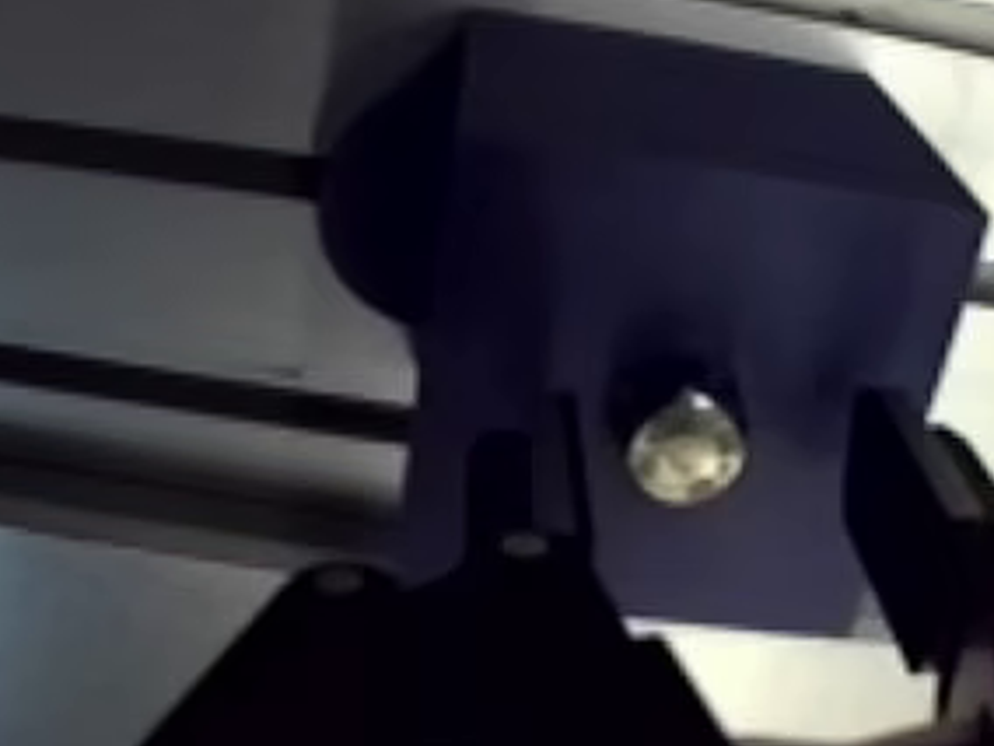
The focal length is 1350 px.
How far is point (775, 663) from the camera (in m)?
0.288
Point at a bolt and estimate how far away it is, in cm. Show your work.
Position in the image: (684, 457)
Opposite edges: (641, 491), (730, 417)
Size in the image = √((730 - 641)² + (491 - 417)²) = 116 px
Physical size ≈ 1.6 cm
Distance = focal length · physical size / size in the image = 1350 · 1.6 / 116 = 18.6 cm
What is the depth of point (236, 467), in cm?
27.9
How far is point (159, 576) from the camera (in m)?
0.275
